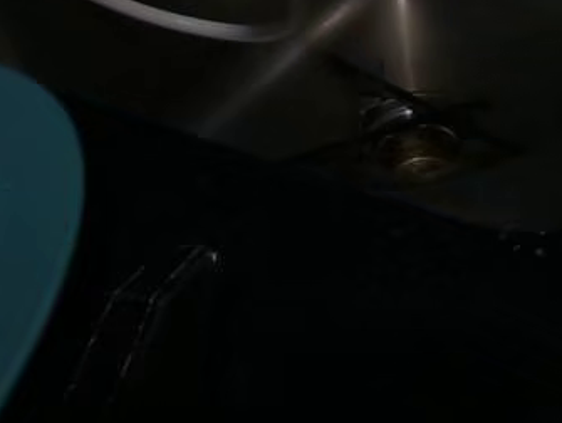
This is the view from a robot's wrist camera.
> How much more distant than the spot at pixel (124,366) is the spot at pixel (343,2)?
517 millimetres.
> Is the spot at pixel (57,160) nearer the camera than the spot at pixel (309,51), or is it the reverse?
The spot at pixel (57,160).
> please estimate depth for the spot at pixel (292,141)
503 millimetres.
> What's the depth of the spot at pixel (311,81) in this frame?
543 millimetres.
